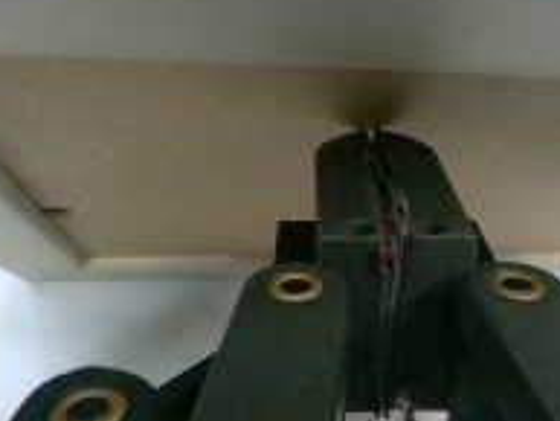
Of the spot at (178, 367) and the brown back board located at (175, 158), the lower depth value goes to the brown back board located at (175, 158).
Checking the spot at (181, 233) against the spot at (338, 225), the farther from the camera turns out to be the spot at (181, 233).
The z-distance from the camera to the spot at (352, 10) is six centimetres.
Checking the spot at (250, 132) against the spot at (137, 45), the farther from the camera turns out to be the spot at (250, 132).
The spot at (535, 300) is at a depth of seven centimetres.
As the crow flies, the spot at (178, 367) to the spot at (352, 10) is eighteen centimetres.
